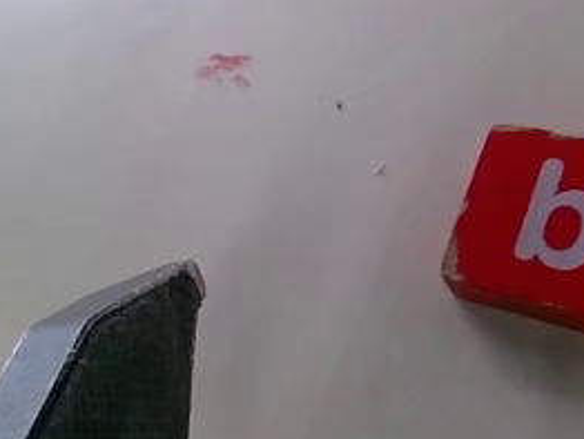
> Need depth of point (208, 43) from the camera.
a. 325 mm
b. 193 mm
b
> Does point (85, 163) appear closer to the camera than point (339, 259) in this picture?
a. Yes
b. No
b
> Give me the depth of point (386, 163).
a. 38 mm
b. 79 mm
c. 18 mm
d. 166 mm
d
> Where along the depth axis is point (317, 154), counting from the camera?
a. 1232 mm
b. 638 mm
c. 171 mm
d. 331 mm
c
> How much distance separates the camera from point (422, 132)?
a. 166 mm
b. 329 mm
a
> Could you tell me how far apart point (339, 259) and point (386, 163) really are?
21 mm.
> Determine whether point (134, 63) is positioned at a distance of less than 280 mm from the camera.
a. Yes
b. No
a
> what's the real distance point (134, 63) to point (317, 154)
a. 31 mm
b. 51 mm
b
